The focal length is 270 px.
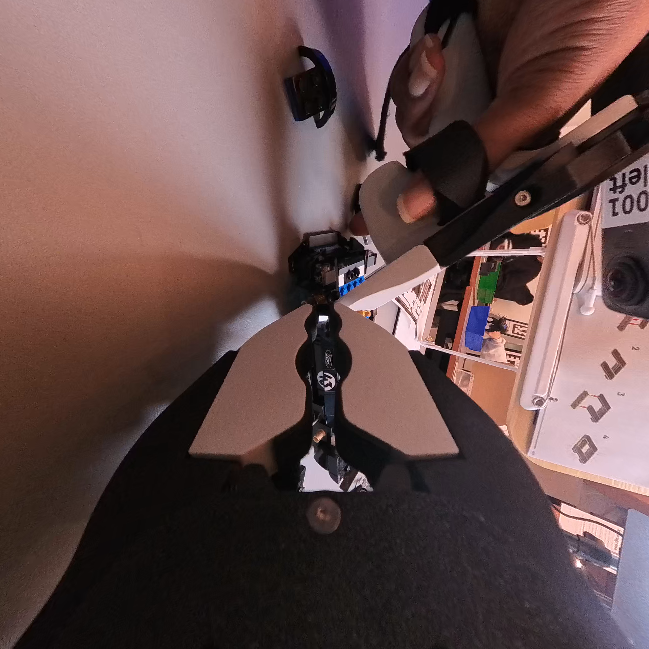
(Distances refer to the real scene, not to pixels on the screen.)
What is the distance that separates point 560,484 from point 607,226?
418.1cm

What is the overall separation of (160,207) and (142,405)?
0.223 ft

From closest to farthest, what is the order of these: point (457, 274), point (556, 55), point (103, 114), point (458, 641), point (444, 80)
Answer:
point (458, 641), point (103, 114), point (556, 55), point (444, 80), point (457, 274)

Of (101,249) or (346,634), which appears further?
(101,249)

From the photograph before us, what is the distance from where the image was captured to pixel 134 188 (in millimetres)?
82

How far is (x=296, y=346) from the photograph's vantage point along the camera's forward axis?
0.318ft

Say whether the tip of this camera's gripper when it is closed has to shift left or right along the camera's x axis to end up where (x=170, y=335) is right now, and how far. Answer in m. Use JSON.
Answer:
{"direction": "left", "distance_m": 0.056}

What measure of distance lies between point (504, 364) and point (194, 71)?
1.320 ft

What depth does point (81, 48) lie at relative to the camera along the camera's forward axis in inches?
2.65

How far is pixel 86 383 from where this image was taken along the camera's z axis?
81mm

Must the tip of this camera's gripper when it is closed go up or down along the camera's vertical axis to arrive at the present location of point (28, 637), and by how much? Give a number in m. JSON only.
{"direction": "down", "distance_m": 0.054}

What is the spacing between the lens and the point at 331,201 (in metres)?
0.171

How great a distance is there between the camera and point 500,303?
113.95 inches

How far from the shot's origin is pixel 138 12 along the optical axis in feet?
0.246

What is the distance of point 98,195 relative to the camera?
75mm

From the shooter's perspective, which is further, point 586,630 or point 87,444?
point 87,444

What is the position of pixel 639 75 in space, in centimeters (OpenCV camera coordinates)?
(12.8, -10.1, 11.1)

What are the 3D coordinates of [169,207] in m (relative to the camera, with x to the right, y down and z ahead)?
(-0.052, -0.039, 0.091)

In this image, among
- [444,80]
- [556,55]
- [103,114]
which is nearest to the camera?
[103,114]

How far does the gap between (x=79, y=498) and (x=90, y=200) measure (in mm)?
89

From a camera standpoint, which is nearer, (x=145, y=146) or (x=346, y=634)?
(x=346, y=634)

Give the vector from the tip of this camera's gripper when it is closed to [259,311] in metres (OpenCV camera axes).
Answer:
(-0.032, 0.002, -0.009)

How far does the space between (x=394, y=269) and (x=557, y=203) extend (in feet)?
0.235

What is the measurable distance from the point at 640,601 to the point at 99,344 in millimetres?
639

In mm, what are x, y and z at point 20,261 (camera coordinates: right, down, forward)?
(-73, -15, 65)

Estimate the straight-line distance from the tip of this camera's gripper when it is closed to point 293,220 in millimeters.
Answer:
50

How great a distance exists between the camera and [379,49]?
0.187 m
